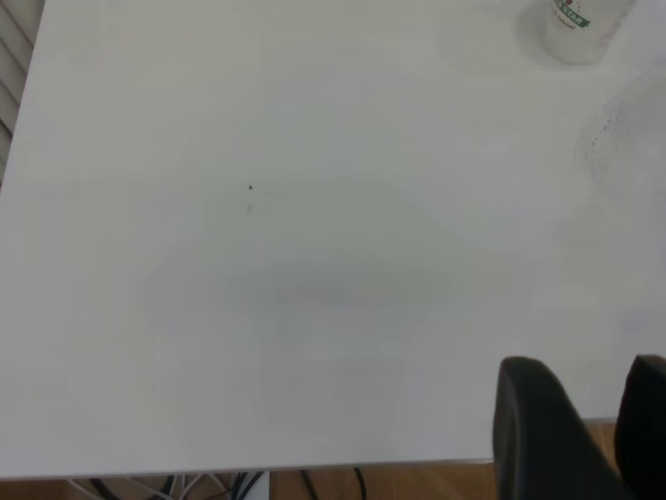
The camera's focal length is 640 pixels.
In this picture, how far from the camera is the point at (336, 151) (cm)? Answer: Around 57.6 cm.
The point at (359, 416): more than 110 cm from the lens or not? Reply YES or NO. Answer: NO
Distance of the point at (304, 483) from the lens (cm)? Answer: 53.0 cm.
